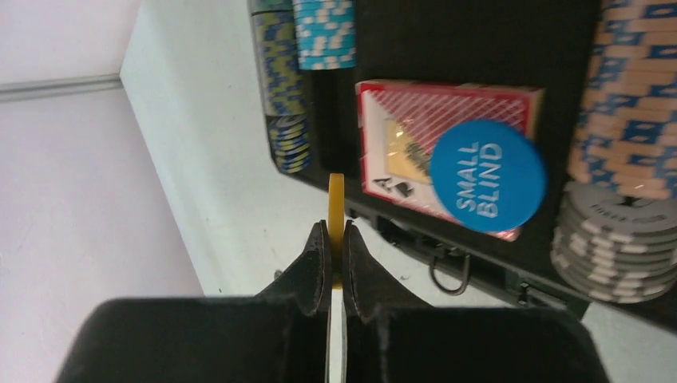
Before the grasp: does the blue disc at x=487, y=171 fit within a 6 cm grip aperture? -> yep
